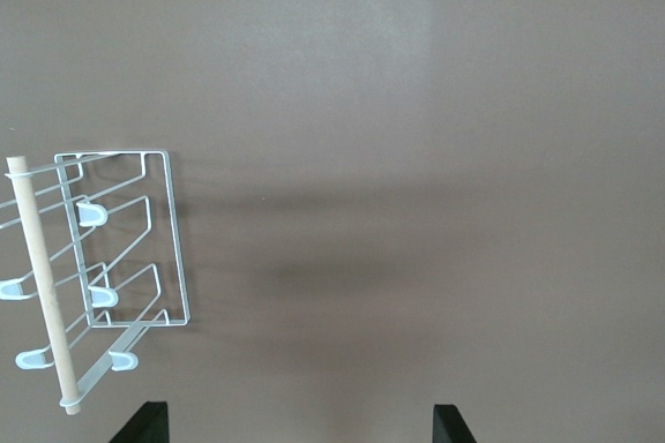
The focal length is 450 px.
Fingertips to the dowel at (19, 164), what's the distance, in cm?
34.5
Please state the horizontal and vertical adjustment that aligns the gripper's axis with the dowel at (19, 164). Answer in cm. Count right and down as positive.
(-24.9, -10.8)
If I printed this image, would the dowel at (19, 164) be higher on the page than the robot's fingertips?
yes
